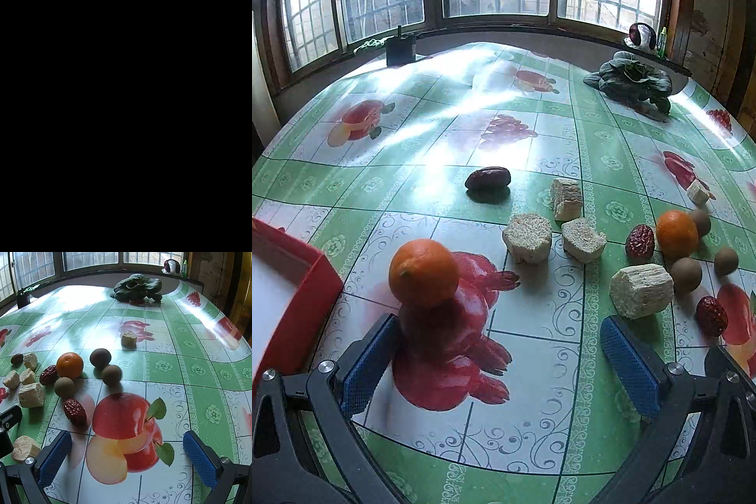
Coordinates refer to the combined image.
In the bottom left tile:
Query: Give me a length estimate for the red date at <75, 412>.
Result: Approx. 3.2 cm
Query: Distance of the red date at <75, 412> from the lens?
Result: Approx. 11.0 cm
